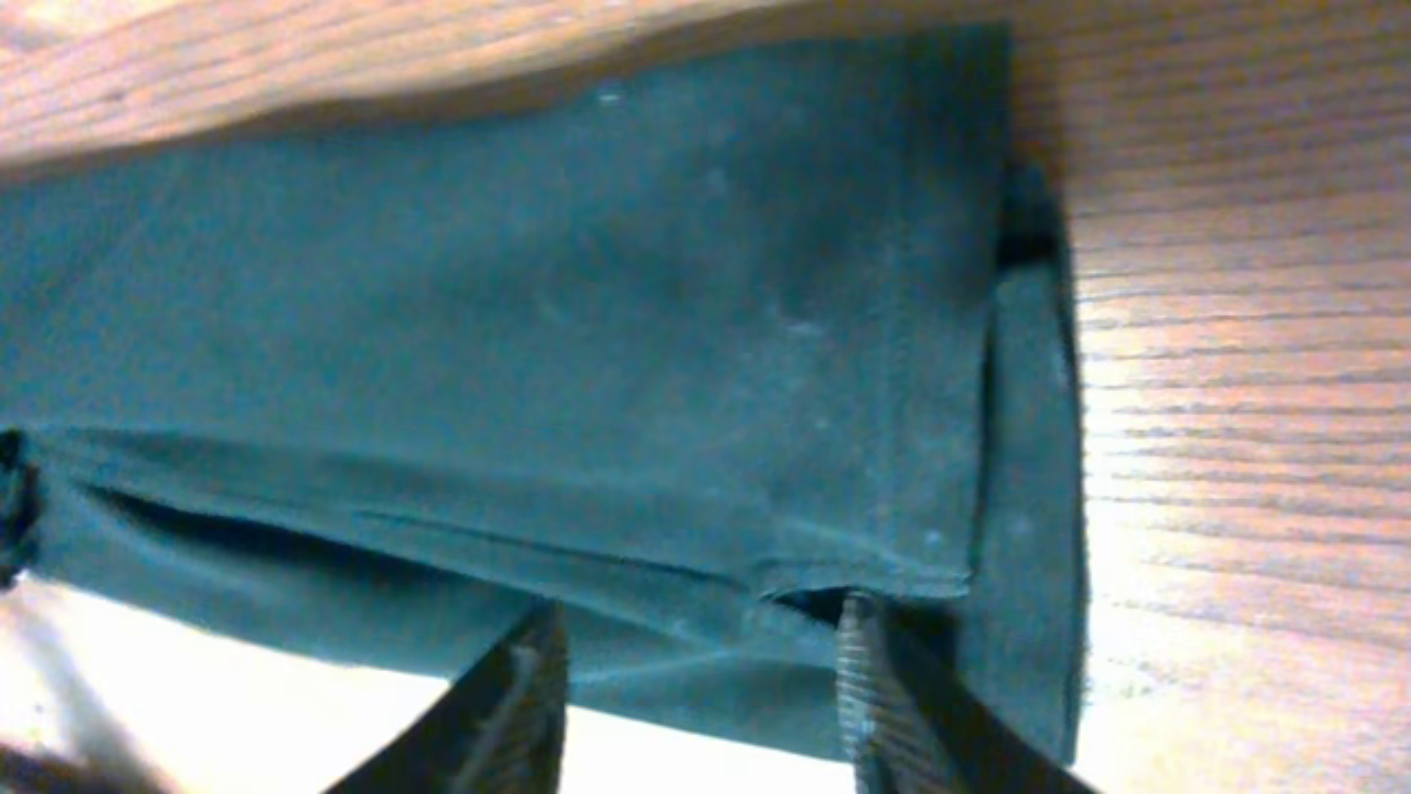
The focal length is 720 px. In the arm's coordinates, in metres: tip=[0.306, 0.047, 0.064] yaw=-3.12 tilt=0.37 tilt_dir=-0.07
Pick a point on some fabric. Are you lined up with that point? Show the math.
Fabric: at (609, 353)
Going straight down, the gripper lands at: (813, 443)
Gap right in the image: about -0.051 m
Gap up in the image: about 0.013 m
Image right, in the arm's axes = (cos(yaw), sin(yaw)) = (cos(-3.12), sin(-3.12)) = (-1.000, -0.022)
Image up, in the arm's axes = (-sin(yaw), cos(yaw)) = (0.022, -1.000)
Move = gap right * image right + gap up * image up = -0.051 * (-1.000, -0.022) + 0.013 * (0.022, -1.000) = (0.051, -0.012) m
Goal = tip + move = (0.306, 0.047) + (0.051, -0.012) = (0.357, 0.035) m
Distance to move = sqrt(0.051^2 + (-0.012)^2) = 0.052 m
Lined up (within 0.02 m)? 0.052 >= 0.02, so no
